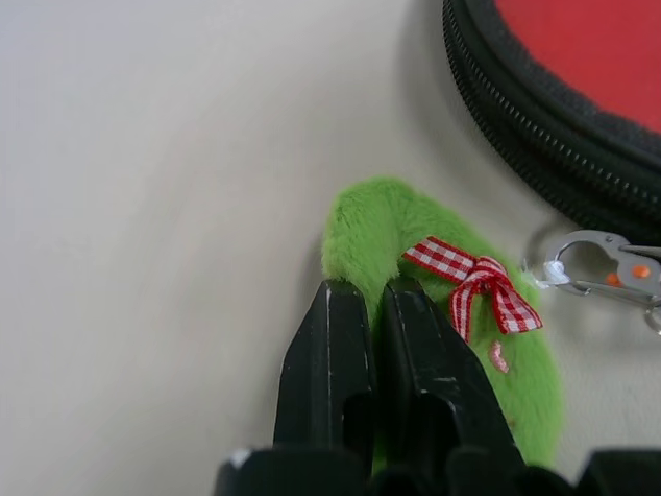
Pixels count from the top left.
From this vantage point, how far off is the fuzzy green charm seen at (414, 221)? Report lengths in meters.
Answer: 0.104 meters
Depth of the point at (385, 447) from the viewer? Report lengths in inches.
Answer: 2.7 inches
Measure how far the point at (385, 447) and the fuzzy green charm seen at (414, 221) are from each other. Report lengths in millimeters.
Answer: 55 millimeters
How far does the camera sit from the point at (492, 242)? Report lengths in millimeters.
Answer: 114 millimeters
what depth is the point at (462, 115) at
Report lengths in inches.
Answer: 5.0 inches
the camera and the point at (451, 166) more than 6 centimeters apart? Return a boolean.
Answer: True
